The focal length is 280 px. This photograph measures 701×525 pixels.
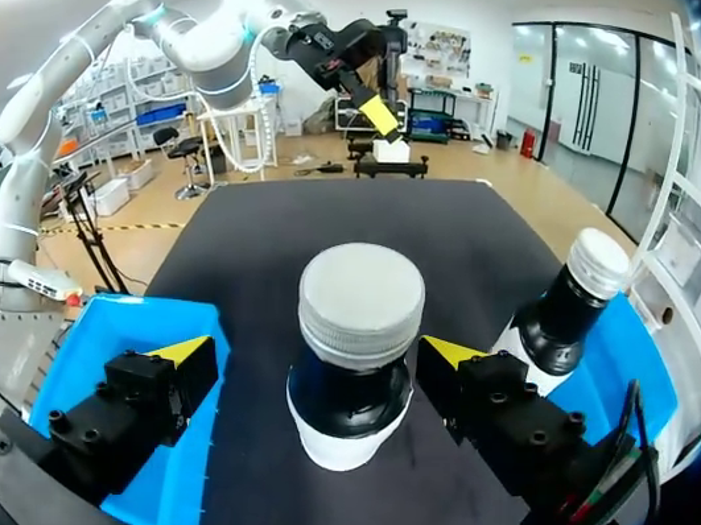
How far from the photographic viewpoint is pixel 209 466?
0.562 feet

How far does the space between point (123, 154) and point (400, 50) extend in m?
4.143

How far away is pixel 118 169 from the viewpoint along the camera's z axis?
2612 millimetres

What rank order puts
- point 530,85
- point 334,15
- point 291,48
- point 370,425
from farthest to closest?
point 530,85 > point 334,15 > point 291,48 > point 370,425

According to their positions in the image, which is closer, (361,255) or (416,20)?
(361,255)

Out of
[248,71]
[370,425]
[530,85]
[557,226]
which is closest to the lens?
[370,425]

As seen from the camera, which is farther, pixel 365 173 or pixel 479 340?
pixel 365 173

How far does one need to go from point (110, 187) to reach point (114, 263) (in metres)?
1.140

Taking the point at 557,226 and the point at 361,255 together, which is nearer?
the point at 361,255

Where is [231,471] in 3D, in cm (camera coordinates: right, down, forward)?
(-9.5, 18.2, 17.2)

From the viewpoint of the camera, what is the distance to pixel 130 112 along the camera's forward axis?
283.2 cm

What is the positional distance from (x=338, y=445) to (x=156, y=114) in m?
4.503

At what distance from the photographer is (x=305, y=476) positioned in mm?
179

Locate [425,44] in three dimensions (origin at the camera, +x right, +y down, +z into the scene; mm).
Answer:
(1206, -3207, 3107)

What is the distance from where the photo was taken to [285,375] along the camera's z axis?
0.258 m

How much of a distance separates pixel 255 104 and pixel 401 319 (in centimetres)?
221.6

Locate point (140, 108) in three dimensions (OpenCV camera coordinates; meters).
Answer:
(-3.169, -2.314, 2.865)

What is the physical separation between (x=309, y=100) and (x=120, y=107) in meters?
3.109

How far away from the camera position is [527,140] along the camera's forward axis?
329.0 cm

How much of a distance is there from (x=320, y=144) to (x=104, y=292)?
2875 millimetres

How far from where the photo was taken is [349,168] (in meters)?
2.638

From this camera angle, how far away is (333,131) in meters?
3.647

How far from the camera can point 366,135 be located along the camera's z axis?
123.61 inches
